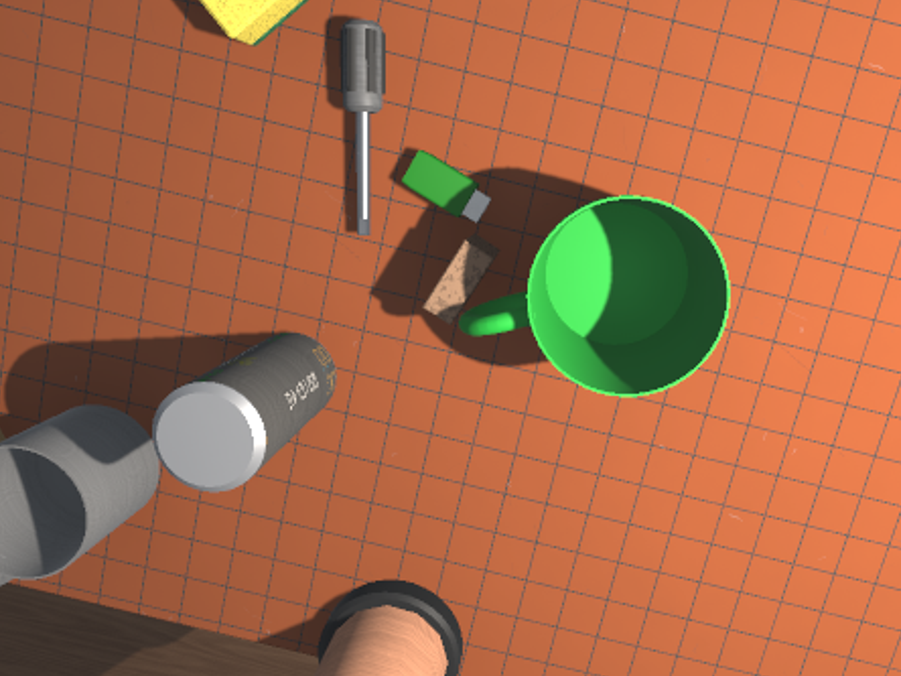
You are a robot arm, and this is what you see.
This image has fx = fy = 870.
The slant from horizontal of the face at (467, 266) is 0°.
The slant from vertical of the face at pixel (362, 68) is 80°.
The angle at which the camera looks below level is 77°.
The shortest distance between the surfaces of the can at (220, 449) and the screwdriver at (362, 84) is 7 centimeters.
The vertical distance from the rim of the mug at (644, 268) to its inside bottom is 10 centimeters.
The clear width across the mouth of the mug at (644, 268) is 9 centimeters.
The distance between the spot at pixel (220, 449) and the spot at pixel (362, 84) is 21 centimeters.
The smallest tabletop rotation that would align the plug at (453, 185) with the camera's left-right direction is 30°.
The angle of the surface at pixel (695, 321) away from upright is 3°.
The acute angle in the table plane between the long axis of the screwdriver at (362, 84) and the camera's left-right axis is 89°.
